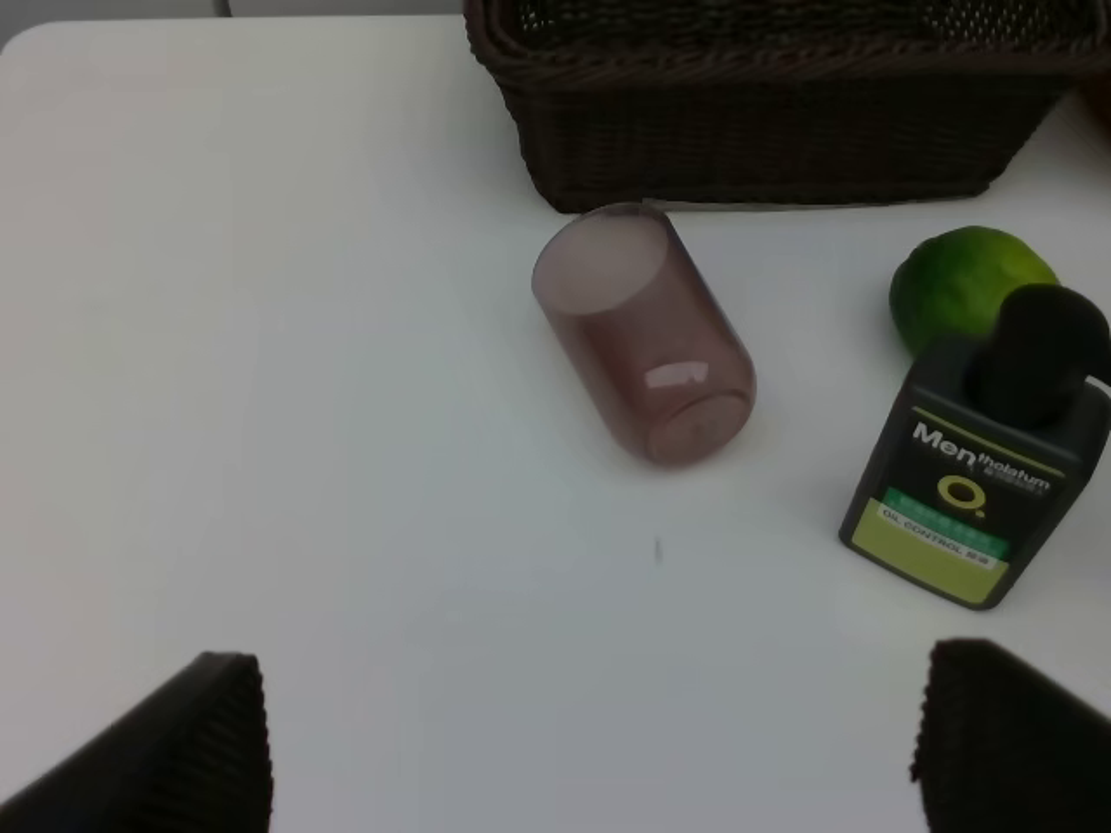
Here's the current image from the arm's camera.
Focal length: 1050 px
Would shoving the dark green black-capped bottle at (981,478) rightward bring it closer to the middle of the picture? No.
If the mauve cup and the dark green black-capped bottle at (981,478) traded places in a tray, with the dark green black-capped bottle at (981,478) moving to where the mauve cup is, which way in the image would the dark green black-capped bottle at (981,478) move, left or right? Left.
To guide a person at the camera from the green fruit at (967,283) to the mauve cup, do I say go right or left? Left.
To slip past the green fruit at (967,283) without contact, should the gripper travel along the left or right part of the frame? Left.
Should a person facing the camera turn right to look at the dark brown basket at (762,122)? No.
